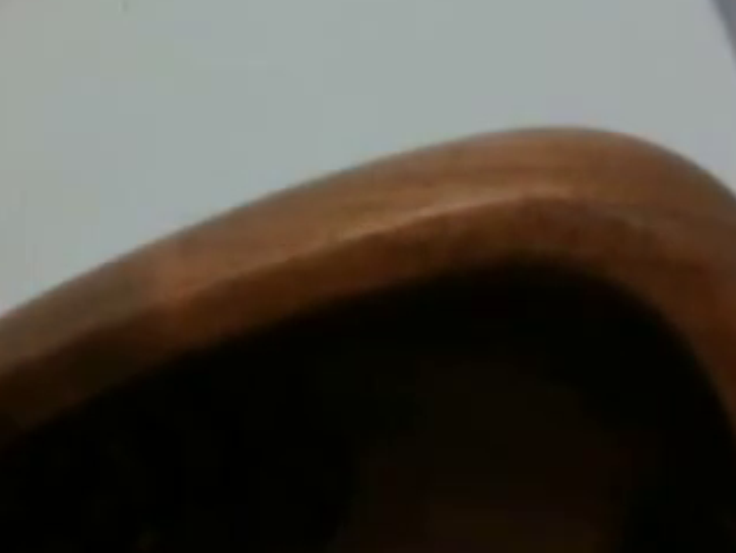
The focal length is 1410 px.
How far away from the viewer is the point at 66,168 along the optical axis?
36.3 centimetres

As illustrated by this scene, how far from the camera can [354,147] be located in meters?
0.43

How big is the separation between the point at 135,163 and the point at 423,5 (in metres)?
0.12

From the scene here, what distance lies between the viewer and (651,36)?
53.1cm

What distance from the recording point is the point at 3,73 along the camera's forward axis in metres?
0.35

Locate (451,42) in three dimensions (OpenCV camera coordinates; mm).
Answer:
(27, -76, 460)

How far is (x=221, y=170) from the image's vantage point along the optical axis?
398 millimetres

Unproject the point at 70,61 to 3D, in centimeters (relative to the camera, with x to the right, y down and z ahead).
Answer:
(-7.8, -5.6, 36.4)

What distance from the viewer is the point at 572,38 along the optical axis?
0.50 m

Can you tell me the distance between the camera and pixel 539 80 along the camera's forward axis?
1.607 feet

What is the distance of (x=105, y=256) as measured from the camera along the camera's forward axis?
373 millimetres

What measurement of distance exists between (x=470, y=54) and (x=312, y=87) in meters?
0.07

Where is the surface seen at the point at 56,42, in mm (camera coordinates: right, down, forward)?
(-81, -61, 361)

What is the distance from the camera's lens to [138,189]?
0.38m
